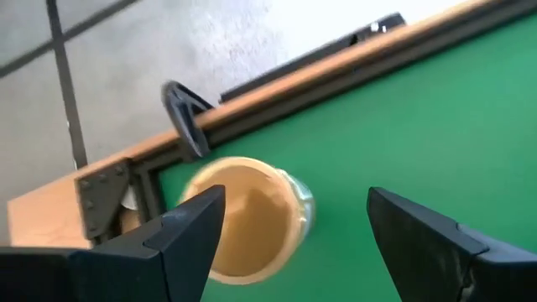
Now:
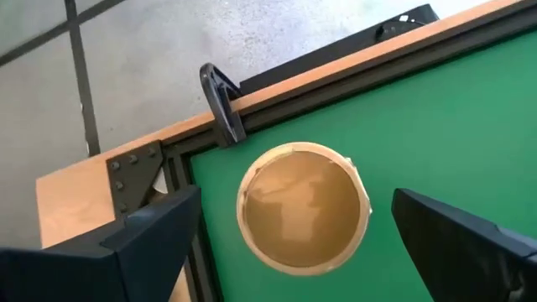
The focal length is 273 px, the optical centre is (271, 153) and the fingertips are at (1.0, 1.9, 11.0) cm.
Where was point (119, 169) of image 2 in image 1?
[90, 188]
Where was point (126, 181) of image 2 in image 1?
[95, 200]
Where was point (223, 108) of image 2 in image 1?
[187, 125]
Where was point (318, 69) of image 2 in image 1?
[284, 81]
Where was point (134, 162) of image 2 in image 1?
[103, 180]
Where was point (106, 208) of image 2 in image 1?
[78, 227]
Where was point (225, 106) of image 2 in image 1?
[189, 123]
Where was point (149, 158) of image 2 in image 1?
[117, 177]
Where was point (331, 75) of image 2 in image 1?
[295, 86]
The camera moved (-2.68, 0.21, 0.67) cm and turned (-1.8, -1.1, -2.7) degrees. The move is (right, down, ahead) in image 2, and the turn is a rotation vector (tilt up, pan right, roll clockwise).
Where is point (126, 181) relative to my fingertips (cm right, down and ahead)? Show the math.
Match in image 1: (95, 200)
Lens distortion: small
With the camera's turn undone = (95, 200) rotated by (1.8, 1.1, 2.7) degrees = (101, 183)
Disparity in x = 101 − 126 = -25 px
Pixels from centre = 101 − 271 = -170 px
Depth = (focal length × move right − pixels from centre × move ahead) ÷ disparity = (273 × (-2.68) − (-170) × 0.67) ÷ (-25) = (-731.64 − (-113.9)) ÷ (-25) = -617.74 ÷ (-25) = 24.7 cm
Right of the camera = (x − centre x) × depth ÷ focal length = (126 − 271) × 24.7 ÷ 273 = -13.1 cm
Down from the camera = (y − centre y) × depth ÷ focal length = (181 − 153) × 24.7 ÷ 273 = 2.5 cm
Offset = (right, down, depth) − fingertips = (-13.1, 2.5, 24.7) − (1.0, 1.9, 11.0) = (-14.1, 0.6, 13.7) cm
If I closed now, would that point be between the fingertips? no
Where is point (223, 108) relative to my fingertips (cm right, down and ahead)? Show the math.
Match in image 1: (187, 125)
Lens distortion: small
With the camera's turn undone = (187, 125) rotated by (1.8, 1.1, 2.7) degrees = (194, 113)
Disparity in x = 194 − 223 = -29 px
Pixels from centre = 194 − 271 = -77 px
Depth = (focal length × move right − pixels from centre × move ahead) ÷ disparity = (273 × (-2.68) − (-77) × 0.67) ÷ (-29) = (-731.64 − (-51.59)) ÷ (-29) = -680.05 ÷ (-29) = 23.4 cm
Right of the camera = (x − centre x) × depth ÷ focal length = (223 − 271) × 23.4 ÷ 273 = -4.1 cm
Down from the camera = (y − centre y) × depth ÷ focal length = (108 − 153) × 23.4 ÷ 273 = -3.9 cm
Offset = (right, down, depth) − fingertips = (-4.1, -3.9, 23.4) − (1.0, 1.9, 11.0) = (-5.1, -5.8, 12.4) cm
If I closed now, would that point be between the fingertips? no
